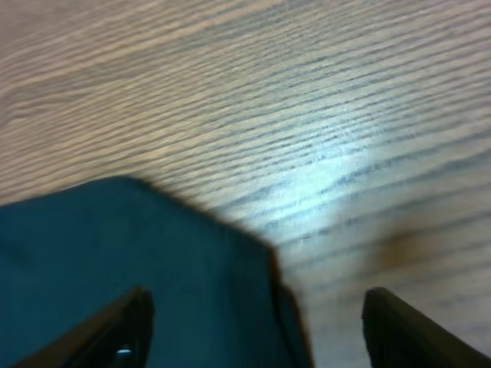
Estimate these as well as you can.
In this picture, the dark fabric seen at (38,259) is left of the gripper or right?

left

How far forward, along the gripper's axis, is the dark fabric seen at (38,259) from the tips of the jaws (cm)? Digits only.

8.4

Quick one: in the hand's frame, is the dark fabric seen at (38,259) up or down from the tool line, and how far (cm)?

down: 5.0

